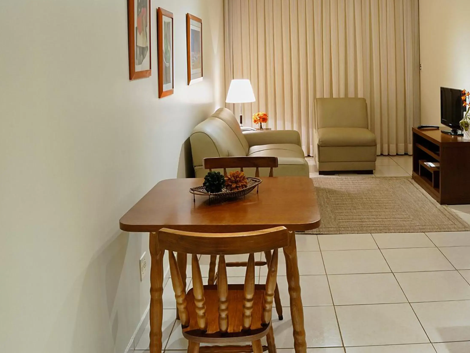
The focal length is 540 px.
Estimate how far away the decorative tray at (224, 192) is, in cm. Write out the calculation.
Edge pixels: (190, 193), (261, 180)
Physical size ≈ 34.2 cm
Apparent size = √((261 − 190)² + (193 − 180)²) = 72 px
Depth = focal length × physical size / apparent size = 540 × 34.2 / 72 = 256.5 cm
